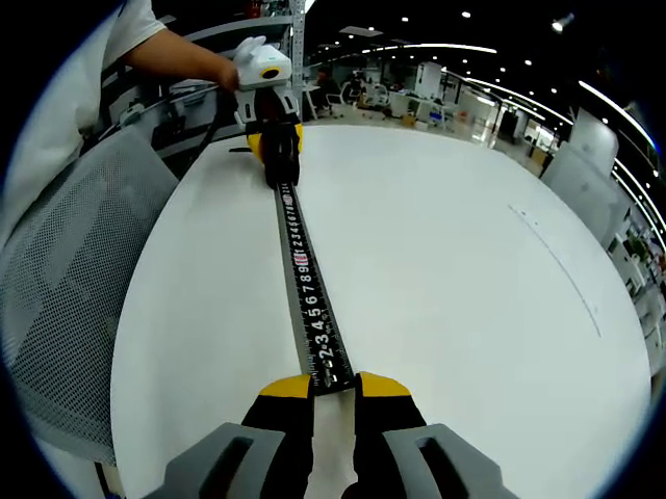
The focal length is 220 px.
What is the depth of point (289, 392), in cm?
8.1
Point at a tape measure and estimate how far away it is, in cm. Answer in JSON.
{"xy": [313, 319], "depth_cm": 14.6}
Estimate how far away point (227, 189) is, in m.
0.282
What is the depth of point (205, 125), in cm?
94.9
